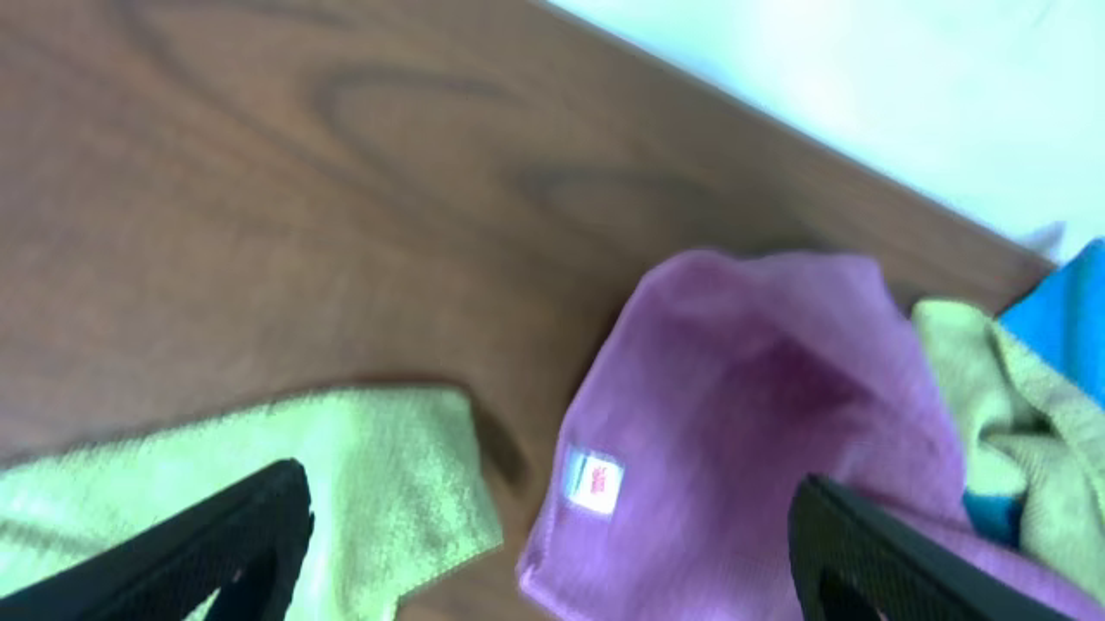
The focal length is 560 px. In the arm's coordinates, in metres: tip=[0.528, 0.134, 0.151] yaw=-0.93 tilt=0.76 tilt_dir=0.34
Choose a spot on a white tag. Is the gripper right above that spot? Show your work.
White tag: at (594, 485)
Where the gripper would land: (452, 489)
Offset right in the picture ~ 0.058 m
Offset up in the picture ~ 0.001 m
Picture right, in the arm's axes = (cos(yaw), sin(yaw)) = (cos(-0.93), sin(-0.93)) = (0.598, -0.802)
Picture up, in the arm's axes = (-sin(yaw), cos(yaw)) = (0.802, 0.598)
Move = offset right * picture right + offset up * picture up = 0.058 * (0.598, -0.802) + 0.001 * (0.802, 0.598) = (0.035, -0.046) m
Goal = tip + move = (0.528, 0.134) + (0.035, -0.046) = (0.563, 0.088) m
Length of the move = sqrt(0.035**2 + (-0.046)**2) = 0.058 m
Lined up (within 0.02 m)? 0.058 >= 0.02, so no
